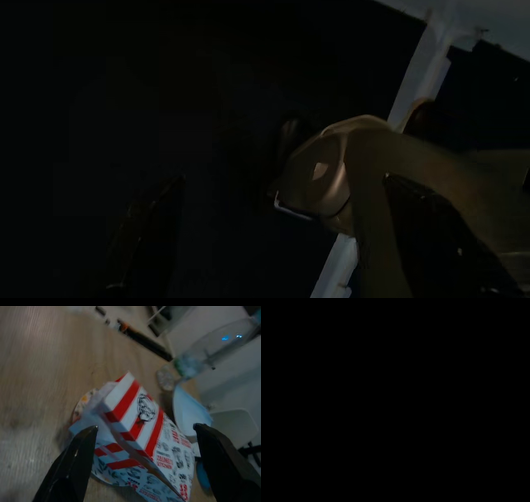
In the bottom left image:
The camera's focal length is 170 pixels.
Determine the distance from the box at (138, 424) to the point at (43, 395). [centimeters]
15.0 centimeters
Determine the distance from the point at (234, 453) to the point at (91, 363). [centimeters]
31.7 centimeters
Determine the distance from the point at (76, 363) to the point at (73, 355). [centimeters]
1.8 centimeters
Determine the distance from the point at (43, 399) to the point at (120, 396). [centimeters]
12.0 centimeters
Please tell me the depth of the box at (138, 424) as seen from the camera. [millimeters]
216 millimeters
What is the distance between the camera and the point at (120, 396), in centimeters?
21.4 centimeters
